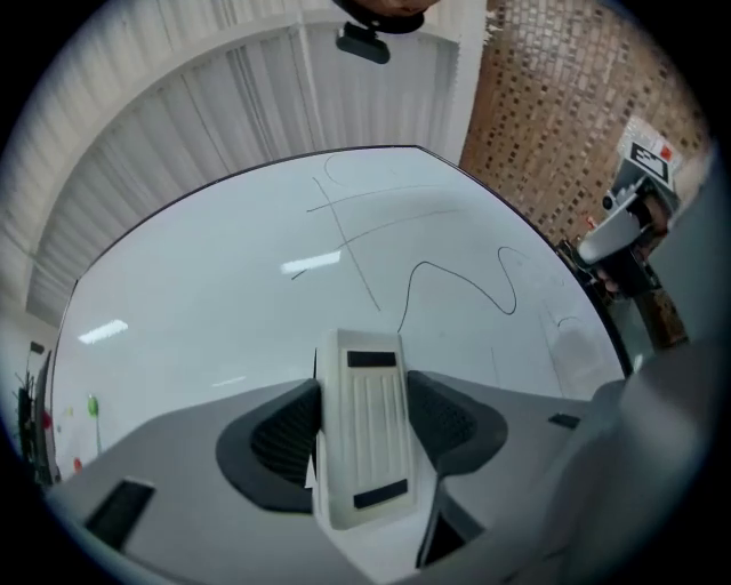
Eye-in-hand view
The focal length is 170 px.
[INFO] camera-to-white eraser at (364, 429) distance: 73 mm
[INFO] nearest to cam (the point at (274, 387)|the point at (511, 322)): The point at (274, 387)
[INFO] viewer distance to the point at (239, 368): 121 mm
